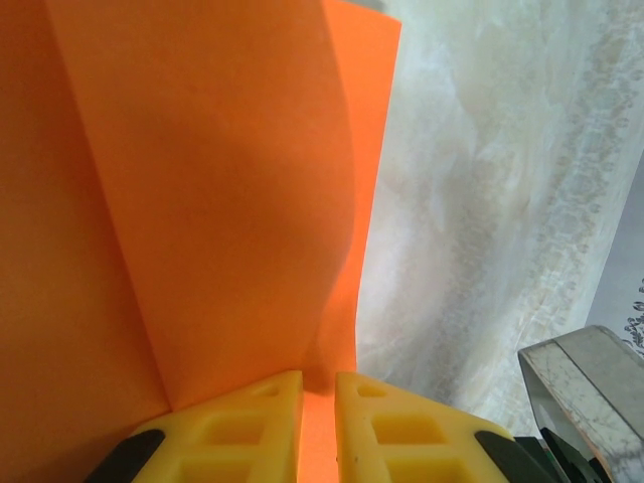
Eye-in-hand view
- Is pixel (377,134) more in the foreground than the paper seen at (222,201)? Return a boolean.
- False
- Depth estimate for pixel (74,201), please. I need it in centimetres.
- The depth is 4.9 cm.
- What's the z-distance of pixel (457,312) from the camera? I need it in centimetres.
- 16.0 cm or so.
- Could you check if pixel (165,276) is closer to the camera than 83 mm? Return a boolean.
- True
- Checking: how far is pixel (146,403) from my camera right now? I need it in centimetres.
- I'd estimate 6.4 cm.
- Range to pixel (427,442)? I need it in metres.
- Approximately 0.070 m.
